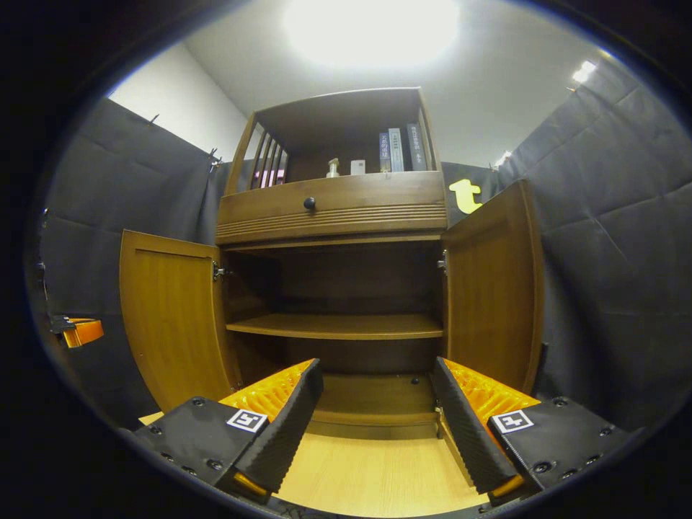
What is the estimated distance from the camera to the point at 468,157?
4.164 feet

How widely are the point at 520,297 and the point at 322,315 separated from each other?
1.980ft

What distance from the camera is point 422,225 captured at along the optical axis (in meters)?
0.421

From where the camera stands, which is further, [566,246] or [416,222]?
[566,246]

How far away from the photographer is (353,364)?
78.9 cm

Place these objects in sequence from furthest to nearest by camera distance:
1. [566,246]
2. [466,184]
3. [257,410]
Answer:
[466,184] → [566,246] → [257,410]

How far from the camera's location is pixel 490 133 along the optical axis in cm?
121.9

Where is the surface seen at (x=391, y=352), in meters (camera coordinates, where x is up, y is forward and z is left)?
(-0.382, 0.768, -0.157)

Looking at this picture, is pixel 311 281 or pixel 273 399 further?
pixel 311 281

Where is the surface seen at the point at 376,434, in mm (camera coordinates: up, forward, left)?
(-552, 468, -60)

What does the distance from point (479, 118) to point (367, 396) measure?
2055 millimetres

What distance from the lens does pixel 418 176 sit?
17.35 inches

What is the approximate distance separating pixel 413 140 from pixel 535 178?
0.697 metres

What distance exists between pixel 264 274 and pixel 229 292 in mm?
186

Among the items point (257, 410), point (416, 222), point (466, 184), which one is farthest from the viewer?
point (466, 184)

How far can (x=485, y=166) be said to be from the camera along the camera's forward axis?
1.245 meters

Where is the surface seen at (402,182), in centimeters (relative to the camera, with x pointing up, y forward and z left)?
(18.1, 44.3, -11.2)

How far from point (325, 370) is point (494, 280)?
790 millimetres

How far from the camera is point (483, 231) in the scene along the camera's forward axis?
24.3 cm

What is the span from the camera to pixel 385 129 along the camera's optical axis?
69.6 cm

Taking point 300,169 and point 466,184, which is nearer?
point 300,169

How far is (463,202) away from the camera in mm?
1202

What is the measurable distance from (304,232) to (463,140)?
1500mm
